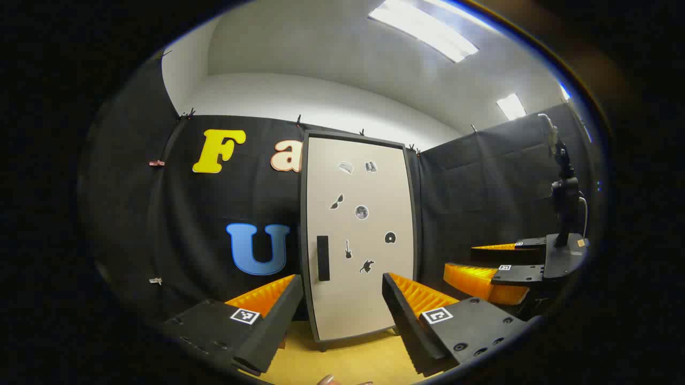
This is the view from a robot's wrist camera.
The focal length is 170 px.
<question>Tell me the distance between the camera and the spot at pixel (x=392, y=104). Use millimetres. A rough figure will do. Digits only.</question>
<answer>1996</answer>
<question>What's the z-distance of the dark vertical handle @ (x=322, y=258) from the camera, in millimetres? A rough figure will do. Digits only.</question>
<answer>427</answer>
<question>Please report the distance between the lens and the spot at pixel (x=248, y=248). Use millimetres. A rough figure will do. Digits only.</question>
<answer>722</answer>
